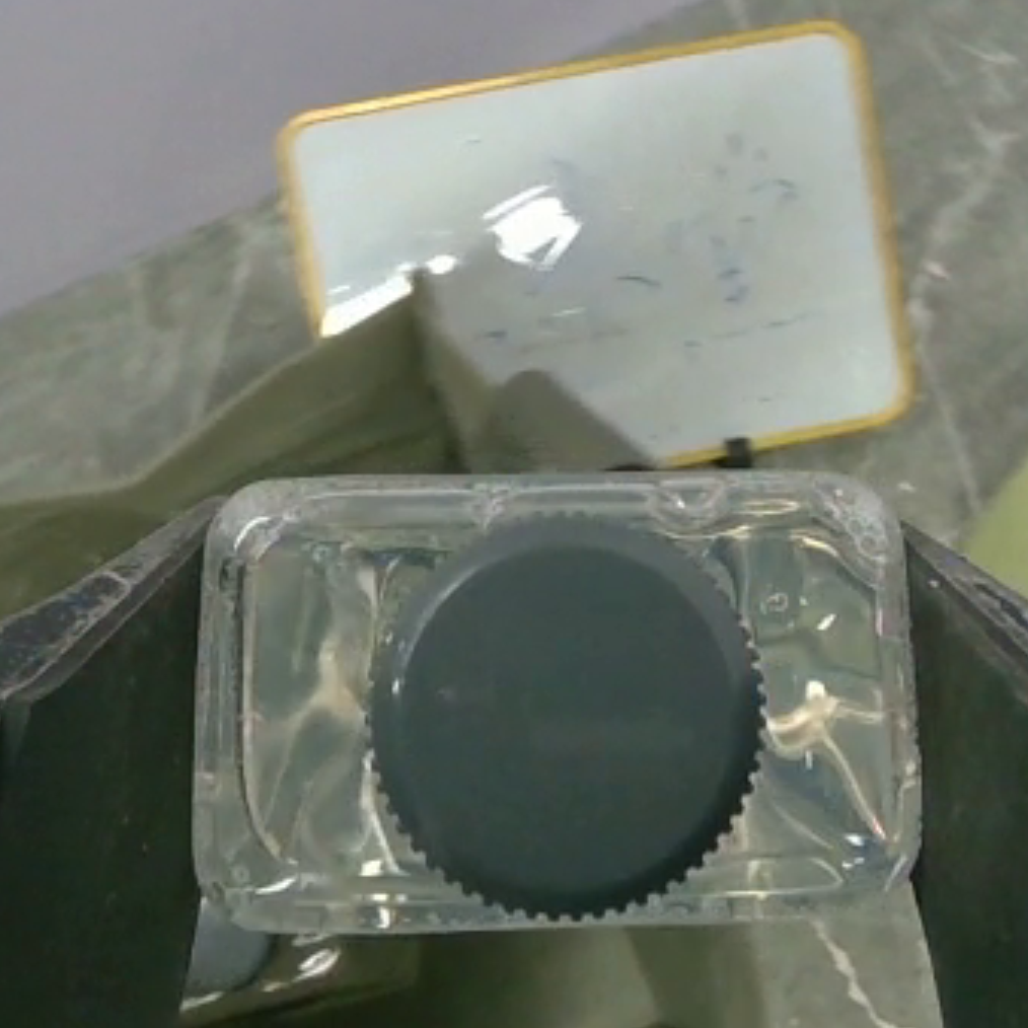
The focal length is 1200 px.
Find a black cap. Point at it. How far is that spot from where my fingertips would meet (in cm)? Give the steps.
Where the fingertips would meet: pixel (587, 529), depth ≈ 14.9 cm
Black cap: pixel (564, 691), depth ≈ 10.3 cm
Forward = object depth - fingertip depth = 10.3 - 14.9 = -4.6 cm
Right of the fingertips ≈ -0.2 cm
Down from the fingertips ≈ 0.8 cm
Straight-line distance = sqrt(forward^2 + right^2 + down^2) = sqrt((-4.6)^2 + (-0.2)^2 + 0.8^2) = 4.7 cm
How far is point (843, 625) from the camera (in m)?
0.12
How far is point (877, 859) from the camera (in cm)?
11.6
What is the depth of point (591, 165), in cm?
60.7
